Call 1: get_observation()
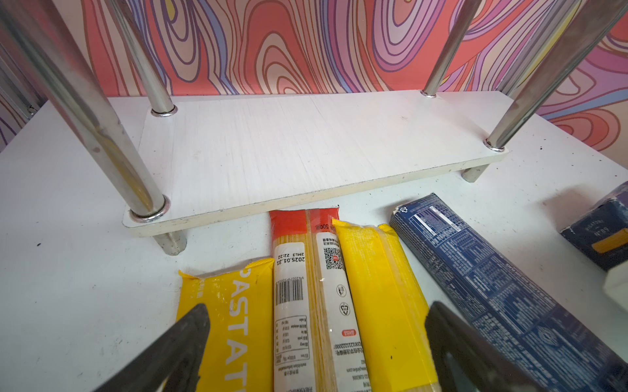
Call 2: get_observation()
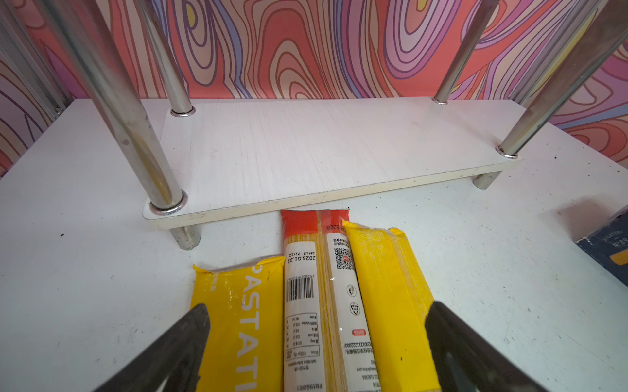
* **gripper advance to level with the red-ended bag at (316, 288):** 8.5 cm
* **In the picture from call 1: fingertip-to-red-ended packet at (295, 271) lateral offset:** 1.8 cm left
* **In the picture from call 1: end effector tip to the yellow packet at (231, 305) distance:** 12.6 cm
